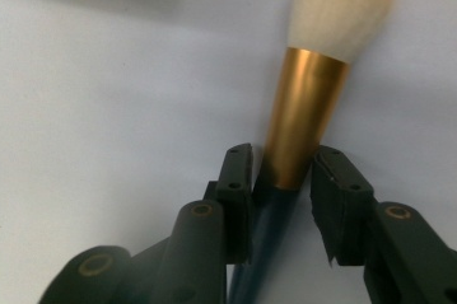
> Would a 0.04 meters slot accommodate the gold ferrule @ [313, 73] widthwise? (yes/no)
yes
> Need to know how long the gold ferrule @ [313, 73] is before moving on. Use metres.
It's about 0.041 meters long.
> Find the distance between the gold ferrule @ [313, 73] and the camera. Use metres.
About 0.074 meters from the camera.
